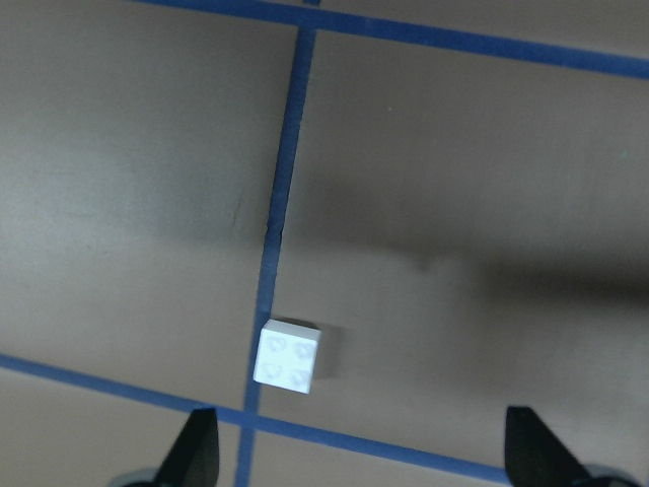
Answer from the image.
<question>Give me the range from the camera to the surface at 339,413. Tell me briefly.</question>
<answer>Depth: 27.8 centimetres.</answer>
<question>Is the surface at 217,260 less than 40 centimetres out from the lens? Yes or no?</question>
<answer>yes</answer>
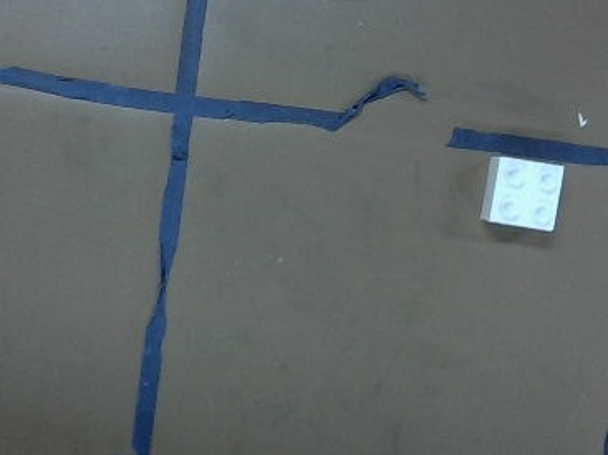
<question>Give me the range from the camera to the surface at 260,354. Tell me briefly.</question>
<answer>Depth: 39.1 centimetres.</answer>
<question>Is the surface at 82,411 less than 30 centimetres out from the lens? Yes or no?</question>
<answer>no</answer>
